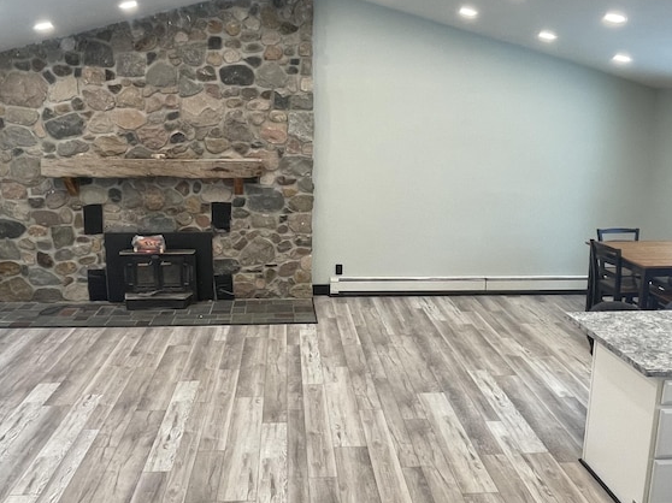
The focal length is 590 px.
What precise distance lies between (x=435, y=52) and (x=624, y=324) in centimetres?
368

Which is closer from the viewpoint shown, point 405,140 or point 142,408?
point 142,408

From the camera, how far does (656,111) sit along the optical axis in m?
6.22

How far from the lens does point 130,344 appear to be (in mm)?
4946

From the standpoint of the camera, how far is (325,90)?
19.4 ft

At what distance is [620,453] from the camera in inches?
117

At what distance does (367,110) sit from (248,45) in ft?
4.35

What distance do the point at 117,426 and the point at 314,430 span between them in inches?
47.8

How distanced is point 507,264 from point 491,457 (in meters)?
3.35

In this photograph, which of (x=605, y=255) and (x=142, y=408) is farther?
(x=605, y=255)

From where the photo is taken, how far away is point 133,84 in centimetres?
560

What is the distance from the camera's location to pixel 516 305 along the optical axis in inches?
241

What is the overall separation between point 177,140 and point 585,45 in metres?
3.83

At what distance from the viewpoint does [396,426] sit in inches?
146

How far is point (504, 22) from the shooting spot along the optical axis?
5048 millimetres

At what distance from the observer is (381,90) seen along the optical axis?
5.94 meters

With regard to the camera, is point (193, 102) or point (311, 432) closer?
point (311, 432)

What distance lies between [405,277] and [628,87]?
10.1 ft

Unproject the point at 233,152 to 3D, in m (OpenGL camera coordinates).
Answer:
(-1.01, 0.98, -5.81)

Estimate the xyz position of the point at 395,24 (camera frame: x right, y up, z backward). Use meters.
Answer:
(0.59, 2.25, -5.81)

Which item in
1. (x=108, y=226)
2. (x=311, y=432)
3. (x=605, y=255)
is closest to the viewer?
(x=311, y=432)

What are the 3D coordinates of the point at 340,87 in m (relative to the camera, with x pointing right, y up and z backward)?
(0.04, 1.65, -5.90)

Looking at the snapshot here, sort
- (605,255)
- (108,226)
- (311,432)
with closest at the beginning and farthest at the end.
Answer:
(311,432) < (605,255) < (108,226)
